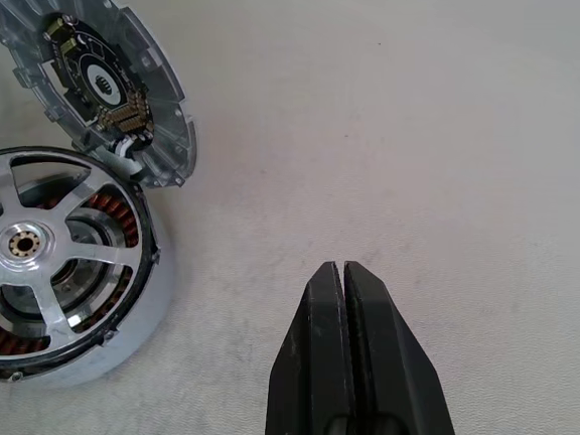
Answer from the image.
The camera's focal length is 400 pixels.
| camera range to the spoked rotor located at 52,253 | 6.1 in. |
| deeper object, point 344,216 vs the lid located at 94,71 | Point 344,216. |
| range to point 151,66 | 4.7 in. |
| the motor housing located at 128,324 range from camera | 5.9 in. |
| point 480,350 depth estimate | 6.1 in. |
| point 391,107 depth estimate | 8.9 in. |
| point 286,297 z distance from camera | 6.9 in. |
